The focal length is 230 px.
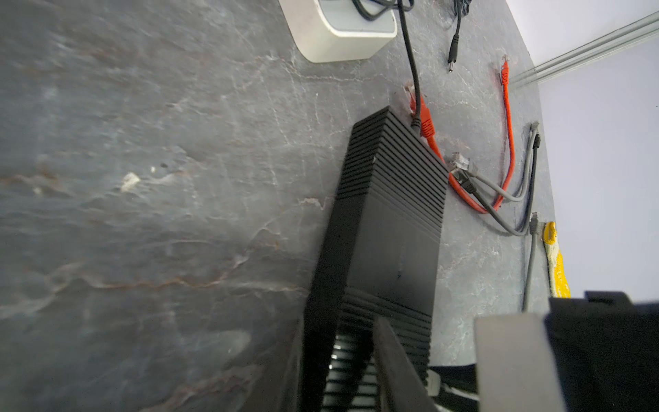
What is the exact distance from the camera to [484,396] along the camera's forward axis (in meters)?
0.063

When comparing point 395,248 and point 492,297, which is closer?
point 395,248

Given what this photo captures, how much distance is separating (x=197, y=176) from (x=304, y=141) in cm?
5.3

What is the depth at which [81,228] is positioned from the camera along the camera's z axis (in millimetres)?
67

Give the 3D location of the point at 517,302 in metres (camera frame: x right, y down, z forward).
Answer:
(0.239, 0.122, 0.302)

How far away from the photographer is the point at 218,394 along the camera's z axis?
84 mm

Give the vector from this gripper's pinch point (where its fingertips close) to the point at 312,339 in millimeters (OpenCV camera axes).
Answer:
(-8, 2, 1)

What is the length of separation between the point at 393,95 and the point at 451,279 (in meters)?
0.150

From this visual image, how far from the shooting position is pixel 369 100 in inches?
6.19

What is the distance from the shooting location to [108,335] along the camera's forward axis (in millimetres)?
68

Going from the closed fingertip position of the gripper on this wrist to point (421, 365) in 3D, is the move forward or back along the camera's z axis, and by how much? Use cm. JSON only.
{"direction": "forward", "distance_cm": 2.2}

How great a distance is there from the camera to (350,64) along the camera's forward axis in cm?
15.0

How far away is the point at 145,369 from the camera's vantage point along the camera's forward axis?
0.072 metres

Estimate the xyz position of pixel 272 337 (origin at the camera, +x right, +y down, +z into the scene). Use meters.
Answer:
(-0.026, 0.053, 0.098)

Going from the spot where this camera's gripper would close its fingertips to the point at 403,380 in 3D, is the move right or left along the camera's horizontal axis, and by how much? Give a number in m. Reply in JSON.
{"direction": "right", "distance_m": 0.020}

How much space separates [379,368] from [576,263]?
0.775m

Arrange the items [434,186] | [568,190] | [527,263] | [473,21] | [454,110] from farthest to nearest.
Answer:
[568,190] → [527,263] → [473,21] → [454,110] → [434,186]

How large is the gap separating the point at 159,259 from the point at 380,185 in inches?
3.64

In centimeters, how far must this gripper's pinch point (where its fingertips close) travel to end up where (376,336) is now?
2.0

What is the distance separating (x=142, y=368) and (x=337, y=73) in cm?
15.3

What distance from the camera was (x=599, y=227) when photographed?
558 mm

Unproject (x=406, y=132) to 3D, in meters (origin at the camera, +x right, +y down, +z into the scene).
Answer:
(0.041, -0.037, 0.131)

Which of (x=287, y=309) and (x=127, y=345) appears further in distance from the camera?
(x=287, y=309)

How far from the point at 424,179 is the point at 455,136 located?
0.455 ft

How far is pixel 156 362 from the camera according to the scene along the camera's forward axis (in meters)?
0.074

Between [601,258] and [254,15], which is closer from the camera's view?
[254,15]

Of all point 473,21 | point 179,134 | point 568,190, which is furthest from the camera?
point 568,190
